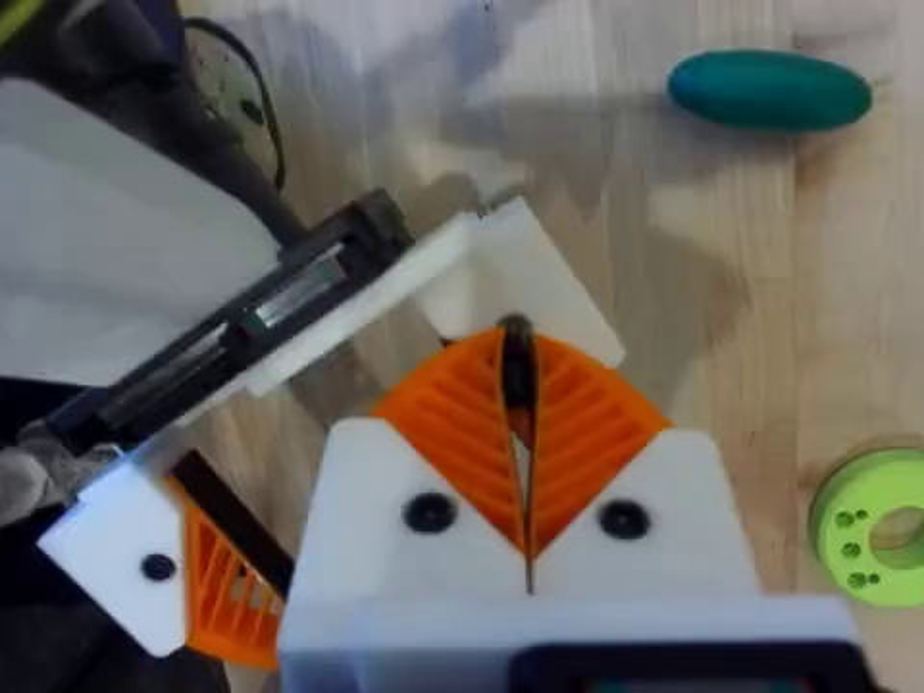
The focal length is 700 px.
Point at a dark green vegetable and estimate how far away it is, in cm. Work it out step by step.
Position in the image: (763, 89)
Endpoints: (668, 83), (870, 97)
Apparent size = √((870 − 668)² + (97 − 83)²) = 202 px
Physical size ≈ 8.9 cm
Distance = focal length × physical size ÷ apparent size = 700 × 8.9 ÷ 202 = 30.8 cm
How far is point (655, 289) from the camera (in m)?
0.365
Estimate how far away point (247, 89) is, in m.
0.350
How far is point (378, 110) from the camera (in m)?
0.349
